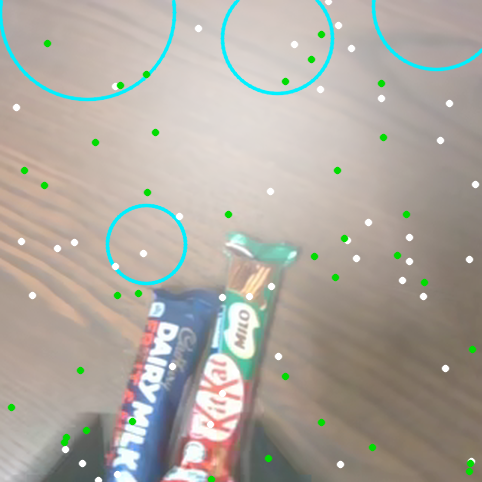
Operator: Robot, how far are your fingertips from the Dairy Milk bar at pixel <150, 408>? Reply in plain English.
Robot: The gap is 143 mm.
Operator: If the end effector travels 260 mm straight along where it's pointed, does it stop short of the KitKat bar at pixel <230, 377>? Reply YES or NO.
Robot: NO.
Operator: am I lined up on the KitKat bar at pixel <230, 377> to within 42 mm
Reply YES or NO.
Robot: NO.
